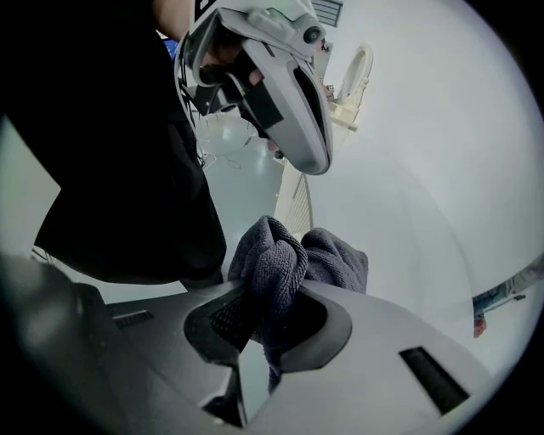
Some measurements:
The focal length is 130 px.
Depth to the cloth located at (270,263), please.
Its depth is about 8.5 cm.
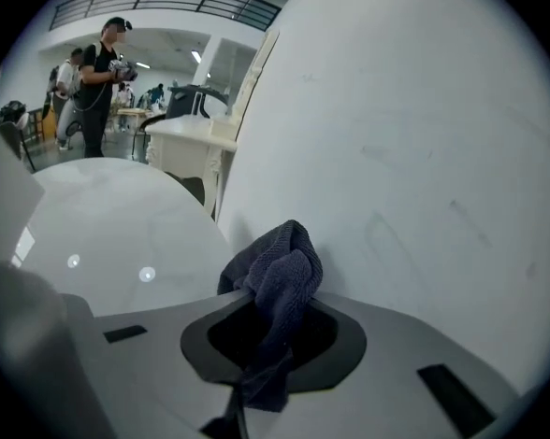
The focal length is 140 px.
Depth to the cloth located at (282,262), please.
Its depth is about 9.1 cm.
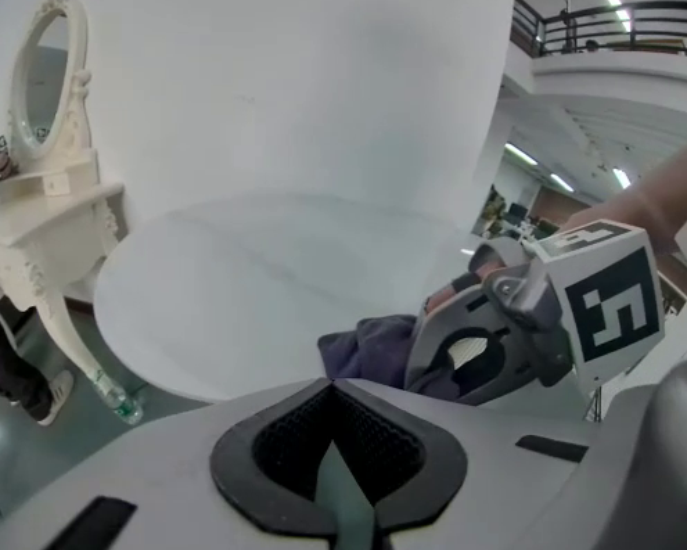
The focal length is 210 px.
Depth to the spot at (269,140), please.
Its depth is about 53.7 cm.
